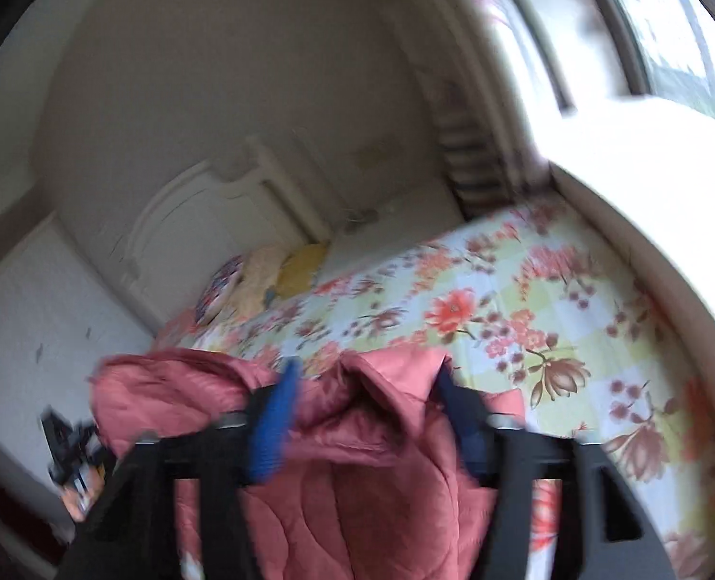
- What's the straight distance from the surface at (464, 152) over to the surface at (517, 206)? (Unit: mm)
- 391 millimeters
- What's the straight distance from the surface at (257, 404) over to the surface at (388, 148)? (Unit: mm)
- 1139 millimeters
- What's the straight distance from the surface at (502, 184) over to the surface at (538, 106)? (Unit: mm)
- 417 millimeters
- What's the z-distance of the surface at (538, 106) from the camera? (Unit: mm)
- 326 millimeters
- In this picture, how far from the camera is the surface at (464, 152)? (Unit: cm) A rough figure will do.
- 74 centimeters
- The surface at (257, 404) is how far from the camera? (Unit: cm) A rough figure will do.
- 8 centimeters
